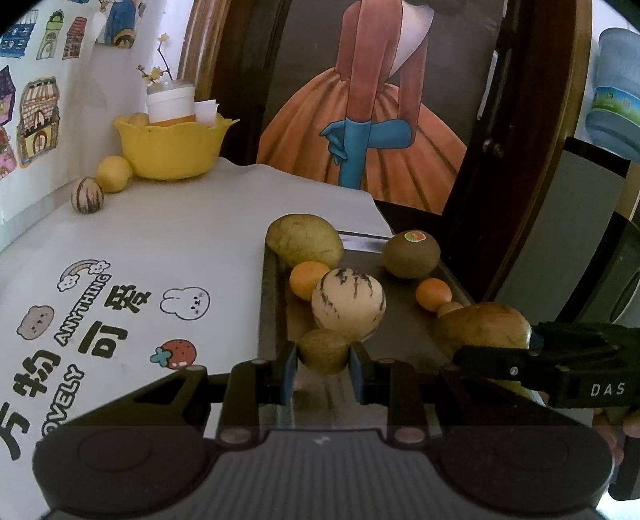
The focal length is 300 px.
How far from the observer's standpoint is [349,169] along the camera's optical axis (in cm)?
79.7

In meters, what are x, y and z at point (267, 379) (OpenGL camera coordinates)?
(-0.020, -0.037, -0.103)

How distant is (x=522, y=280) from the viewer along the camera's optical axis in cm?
68.5

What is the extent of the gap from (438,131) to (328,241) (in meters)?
0.705

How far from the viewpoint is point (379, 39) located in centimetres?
58.3

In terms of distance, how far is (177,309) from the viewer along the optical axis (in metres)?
0.204

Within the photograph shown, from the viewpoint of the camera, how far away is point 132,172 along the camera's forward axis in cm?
38.2

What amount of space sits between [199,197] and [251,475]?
0.407m

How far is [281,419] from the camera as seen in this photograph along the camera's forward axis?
0.476ft

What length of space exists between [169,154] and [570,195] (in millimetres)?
846

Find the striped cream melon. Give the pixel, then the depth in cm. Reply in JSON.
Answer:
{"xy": [348, 304], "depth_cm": 19.0}

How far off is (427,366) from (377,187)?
711 mm

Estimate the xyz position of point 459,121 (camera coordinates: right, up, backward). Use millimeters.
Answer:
(407, 462, -726)

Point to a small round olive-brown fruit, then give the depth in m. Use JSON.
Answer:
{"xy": [323, 350], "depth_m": 0.138}

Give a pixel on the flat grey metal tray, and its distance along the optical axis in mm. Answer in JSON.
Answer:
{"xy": [272, 320], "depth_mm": 201}

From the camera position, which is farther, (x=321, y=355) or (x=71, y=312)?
(x=71, y=312)

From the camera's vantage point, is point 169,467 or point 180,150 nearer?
point 169,467

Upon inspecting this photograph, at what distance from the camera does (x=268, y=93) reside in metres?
0.656

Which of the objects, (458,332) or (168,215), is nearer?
(458,332)

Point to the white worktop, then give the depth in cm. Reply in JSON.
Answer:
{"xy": [180, 240], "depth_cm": 28.4}

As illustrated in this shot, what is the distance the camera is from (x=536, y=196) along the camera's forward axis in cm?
62.8
